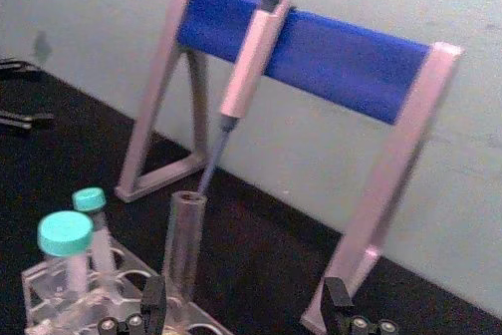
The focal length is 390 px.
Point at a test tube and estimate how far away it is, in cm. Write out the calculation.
Location: (64, 229)
Endpoints: (65, 211), (65, 299)
Span in the image = 299 − 211 = 88 px
True span ≈ 6.4 cm
Depth = focal length × true span / span in the image = 390 × 6.4 / 88 = 28.4 cm
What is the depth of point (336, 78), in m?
0.353
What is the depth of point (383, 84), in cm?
32.9
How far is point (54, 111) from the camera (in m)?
0.704
